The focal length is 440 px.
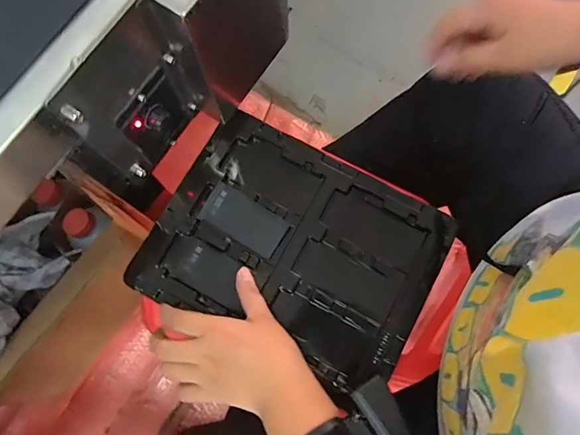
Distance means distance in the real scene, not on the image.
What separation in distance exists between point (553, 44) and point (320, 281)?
282mm

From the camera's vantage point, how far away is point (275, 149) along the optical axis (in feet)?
1.554

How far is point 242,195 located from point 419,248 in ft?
0.617

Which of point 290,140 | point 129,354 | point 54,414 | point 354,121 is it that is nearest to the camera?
point 290,140

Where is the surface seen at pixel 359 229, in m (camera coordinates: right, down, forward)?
(0.072, 0.012, 0.455)

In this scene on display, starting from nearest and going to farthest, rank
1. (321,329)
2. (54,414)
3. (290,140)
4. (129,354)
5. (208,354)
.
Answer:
(208,354)
(321,329)
(290,140)
(54,414)
(129,354)

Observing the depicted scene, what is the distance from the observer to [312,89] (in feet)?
3.843

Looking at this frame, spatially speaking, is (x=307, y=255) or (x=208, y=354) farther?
(x=307, y=255)

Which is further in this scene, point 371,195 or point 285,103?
point 285,103

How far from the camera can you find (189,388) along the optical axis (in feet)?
1.251

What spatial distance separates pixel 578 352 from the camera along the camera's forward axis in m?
0.193

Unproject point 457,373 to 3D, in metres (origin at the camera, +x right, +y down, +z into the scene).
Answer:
(0.136, 0.127, 0.356)

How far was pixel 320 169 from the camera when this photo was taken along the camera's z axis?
1.527ft

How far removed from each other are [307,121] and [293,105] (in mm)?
56

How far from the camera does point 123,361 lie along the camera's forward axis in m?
0.963

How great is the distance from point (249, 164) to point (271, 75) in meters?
0.760

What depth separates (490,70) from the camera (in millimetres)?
365

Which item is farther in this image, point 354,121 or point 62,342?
point 354,121

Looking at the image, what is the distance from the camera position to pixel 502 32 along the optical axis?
0.351m

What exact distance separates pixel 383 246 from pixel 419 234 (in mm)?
38

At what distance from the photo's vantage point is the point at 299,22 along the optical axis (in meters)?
1.165

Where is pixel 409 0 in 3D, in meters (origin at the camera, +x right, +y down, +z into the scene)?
(0.351, -0.638, 1.294)

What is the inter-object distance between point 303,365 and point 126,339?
745 mm
